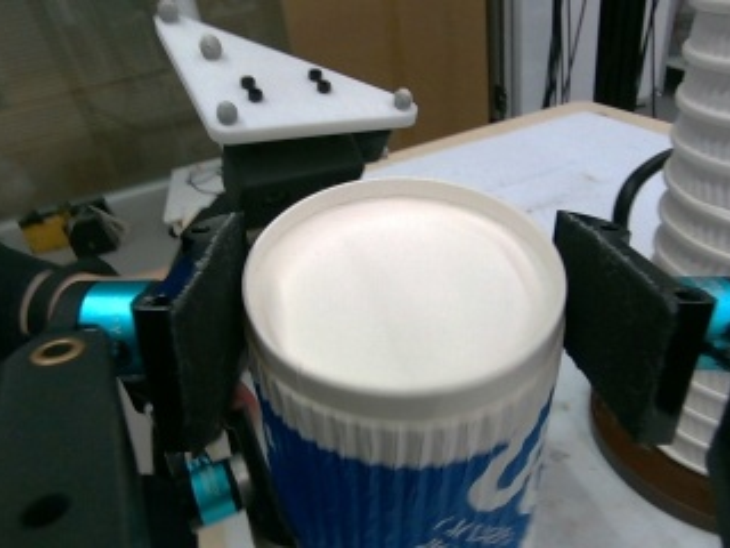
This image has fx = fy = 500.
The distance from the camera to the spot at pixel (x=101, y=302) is 83 millimeters.
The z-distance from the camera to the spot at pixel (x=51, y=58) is 2077 millimeters.
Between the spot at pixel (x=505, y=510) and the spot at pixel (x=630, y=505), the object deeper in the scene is the spot at pixel (x=630, y=505).
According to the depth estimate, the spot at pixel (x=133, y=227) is 2126 millimeters from the camera.
